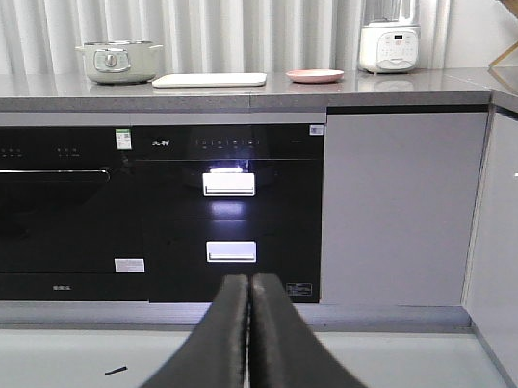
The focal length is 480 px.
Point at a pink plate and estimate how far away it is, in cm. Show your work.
Location: (314, 76)
Edges: (288, 76), (342, 76)
Span in pixels = 342 − 288 = 54 px
Physical span ≈ 17.7 cm
Depth = focal length × physical span / span in pixels = 480 × 17.7 / 54 = 157.3 cm
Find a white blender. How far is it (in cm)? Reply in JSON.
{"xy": [391, 28], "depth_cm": 170.3}
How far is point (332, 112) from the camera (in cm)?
140.2
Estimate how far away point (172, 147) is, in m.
1.467
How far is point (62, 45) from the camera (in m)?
2.035
